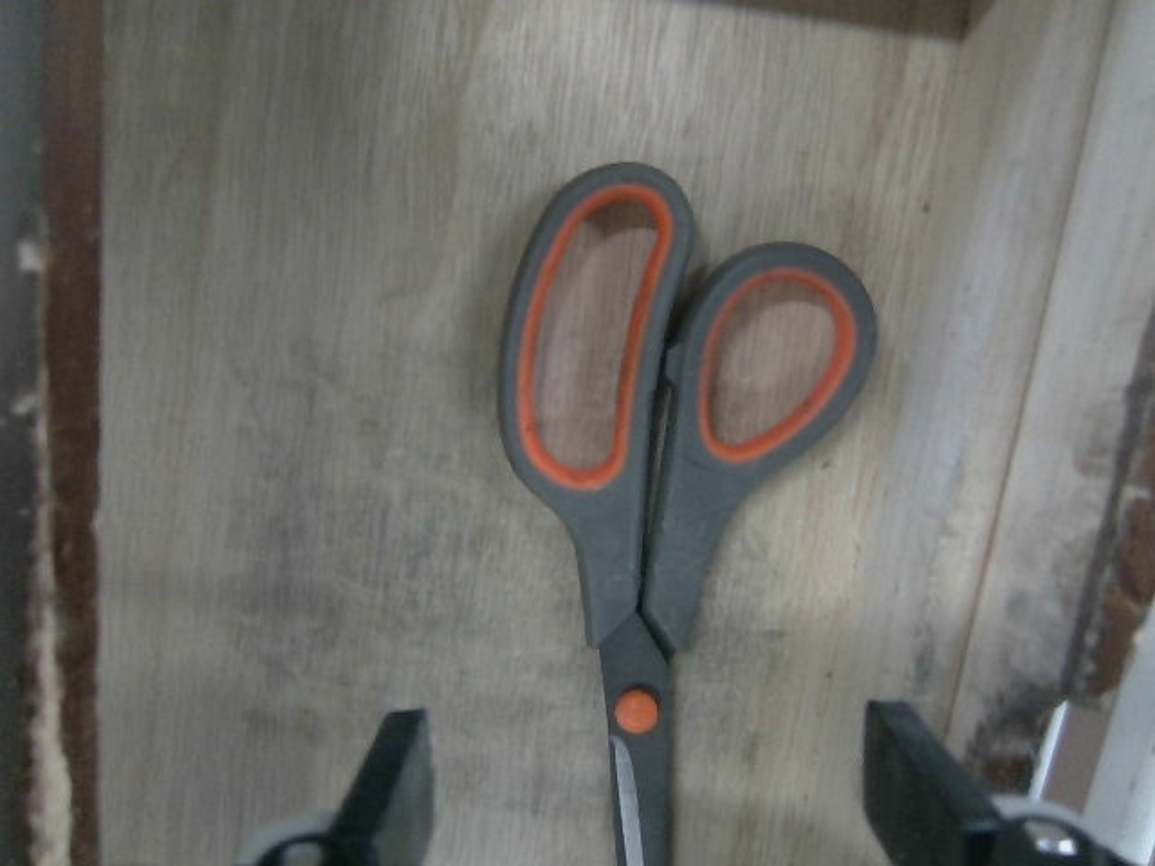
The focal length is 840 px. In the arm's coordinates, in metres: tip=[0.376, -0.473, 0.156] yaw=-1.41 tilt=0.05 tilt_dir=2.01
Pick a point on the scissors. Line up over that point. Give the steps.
Scissors: pixel (646, 513)
Where the gripper would land: (641, 671)
Offset right in the image ≈ 0.002 m
Offset up in the image ≈ 0.037 m
Image right, in the arm's axes = (cos(yaw), sin(yaw)) = (cos(-1.41), sin(-1.41)) = (0.160, -0.987)
Image up, in the arm's axes = (-sin(yaw), cos(yaw)) = (0.987, 0.160)
Move = offset right * image right + offset up * image up = 0.002 * (0.160, -0.987) + 0.037 * (0.987, 0.160) = (0.037, 0.004) m
Target = tip + move = (0.376, -0.473) + (0.037, 0.004) = (0.413, -0.469) m
Distance to move = sqrt(0.037^2 + 0.004^2) = 0.037 m
Lined up to begin with (within 0.02 m)? 0.037 >= 0.02, so no
